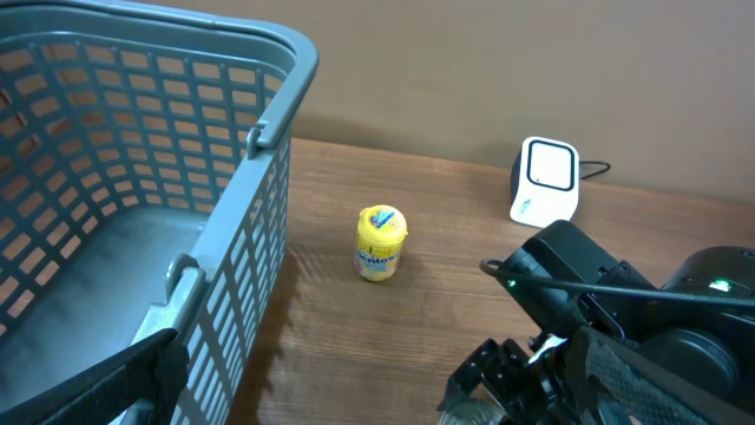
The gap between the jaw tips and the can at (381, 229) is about 339 millimeters.
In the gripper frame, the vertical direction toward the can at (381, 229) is down.
